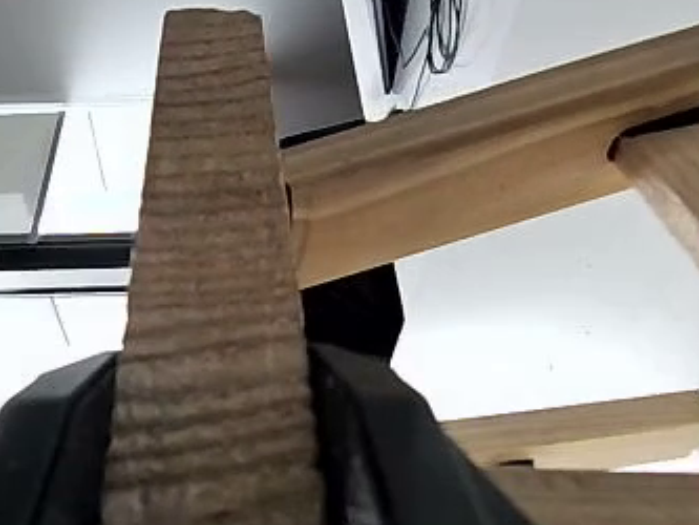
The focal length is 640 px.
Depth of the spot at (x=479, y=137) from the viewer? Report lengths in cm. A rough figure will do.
14 centimetres
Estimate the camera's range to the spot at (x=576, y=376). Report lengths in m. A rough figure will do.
0.44 metres
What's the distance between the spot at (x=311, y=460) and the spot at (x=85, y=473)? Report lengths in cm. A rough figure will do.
3 centimetres
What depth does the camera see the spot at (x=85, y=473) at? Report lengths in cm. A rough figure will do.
7 centimetres
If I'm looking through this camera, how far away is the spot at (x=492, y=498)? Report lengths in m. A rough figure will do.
0.06 metres
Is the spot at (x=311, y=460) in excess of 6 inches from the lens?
No
